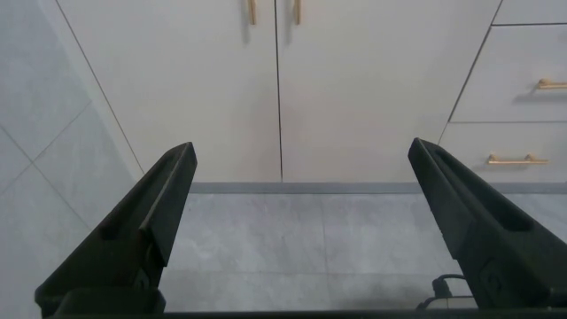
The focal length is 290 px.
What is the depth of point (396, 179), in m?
0.863
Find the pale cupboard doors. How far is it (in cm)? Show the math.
Pixel: (354, 80)
Edge pixels: (281, 91), (460, 91)
Size in pixels = 460 - 281 = 179 px
Real size: about 40.8 cm
Distance from the camera = focal length * real size / size in pixels = 290 * 40.8 / 179 = 66.1 cm
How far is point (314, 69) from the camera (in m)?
0.617
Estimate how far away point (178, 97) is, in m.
0.667
